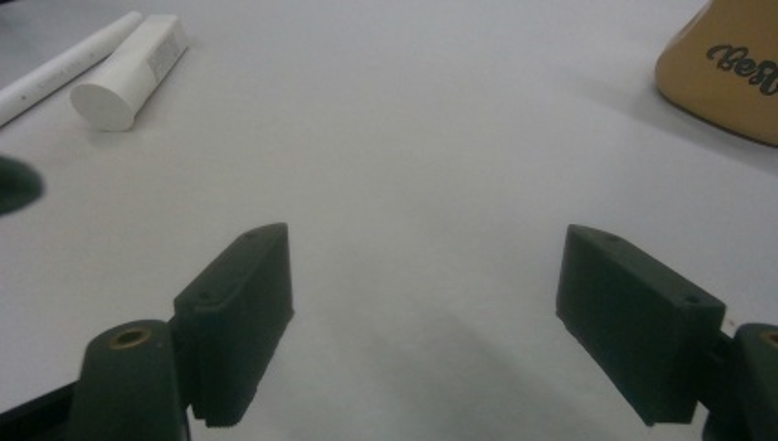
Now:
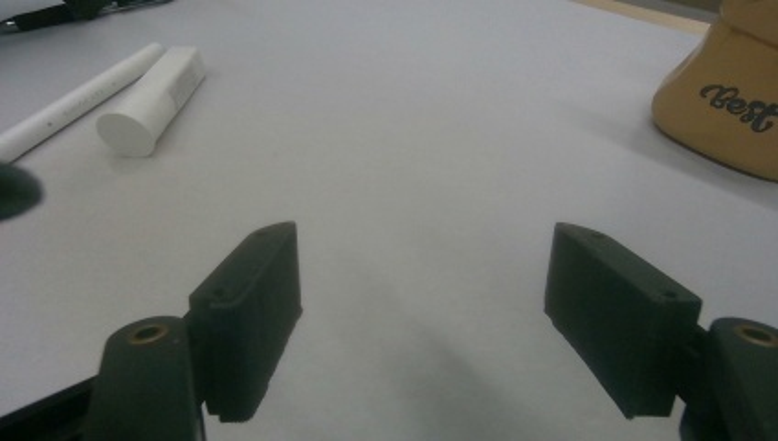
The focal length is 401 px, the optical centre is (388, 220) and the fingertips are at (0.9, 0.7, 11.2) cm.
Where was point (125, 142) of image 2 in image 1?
[103, 115]
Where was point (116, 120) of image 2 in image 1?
[93, 92]
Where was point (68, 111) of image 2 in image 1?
[43, 83]
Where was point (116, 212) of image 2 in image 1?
[95, 188]
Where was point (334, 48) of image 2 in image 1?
[324, 18]
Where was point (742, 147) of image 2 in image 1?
[750, 112]
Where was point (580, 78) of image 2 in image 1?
[581, 43]
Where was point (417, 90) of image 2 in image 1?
[410, 62]
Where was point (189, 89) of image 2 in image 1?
[171, 59]
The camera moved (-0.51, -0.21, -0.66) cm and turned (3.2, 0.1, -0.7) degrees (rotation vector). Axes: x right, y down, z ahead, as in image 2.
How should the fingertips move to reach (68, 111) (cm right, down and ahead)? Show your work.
Same point in image 1: (43, 83)
Lens distortion: small
Corrected for the turn = (43, 83) rotated by (-3.2, -0.1, 0.7) degrees = (49, 103)
Shift in x = 49 − 68 = -19 px
Pixels from centre = 49 − 388 = -339 px
Depth = (focal length × move right − pixels from centre × move ahead) / shift = (401 × (-0.51) − (-339) × (-0.66)) / (-19) = (-204.51 − 223.74) / (-19) = -428.25 / (-19) = 22.5 cm
Right of the camera ≈ -18.2 cm
Down from the camera ≈ -6.3 cm
Offset = (right, down, depth) − fingertips = (-18.2, -6.3, 22.5) − (0.9, 0.7, 11.2) = (-19.1, -7.0, 11.3) cm
Is that point where the fingertips would close? no
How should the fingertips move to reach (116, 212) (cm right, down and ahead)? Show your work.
Same point in image 1: (95, 188)
Lens distortion: small
Corrected for the turn = (95, 188) rotated by (-3.2, -0.1, 0.7) degrees = (95, 207)
Shift in x = 95 − 116 = -21 px
Pixels from centre = 95 − 388 = -293 px
Depth = (focal length × move right − pixels from centre × move ahead) / shift = (401 × (-0.51) − (-293) × (-0.66)) / (-21) = (-204.51 − 193.38) / (-21) = -397.89 / (-21) = 18.9 cm
Right of the camera = (x − centre x) × depth / focal length = (116 − 388) × 18.9 / 401 = -12.8 cm
Down from the camera = (y − centre y) × depth / focal length = (212 − 220) × 18.9 / 401 = -0.4 cm
Offset = (right, down, depth) − fingertips = (-12.8, -0.4, 18.9) − (0.9, 0.7, 11.2) = (-13.7, -1.1, 7.7) cm
Is that point where the fingertips would close? no
